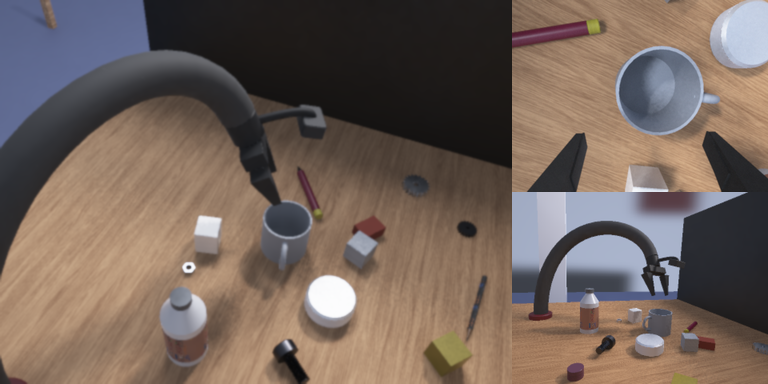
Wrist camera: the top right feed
- Pick the farther one: point (x=566, y=33) or point (x=765, y=151).
- Point (x=765, y=151).
- How far from the camera would you say the mug at (x=660, y=90) is? Round it. Write numbers in words.
- Twenty-five centimetres.
- What is the depth value of the marker at (x=542, y=35)? Round it. Write numbers in words.
- Twenty-one centimetres.
- Depth estimate for the block at (x=645, y=180), please. Round it. Write numbers in words.
- Twenty-three centimetres.
- Checking: how far is the can at (x=746, y=35) from my camera right now? Round it. Write numbers in words.
- Twenty-three centimetres.
- Point (x=713, y=183) and point (x=571, y=68): which one is nearer to the camera?
- Point (x=571, y=68).
- Can you tell how far point (x=625, y=88) is from the camera? Round it. Write numbers in words.
- Twenty-four centimetres.
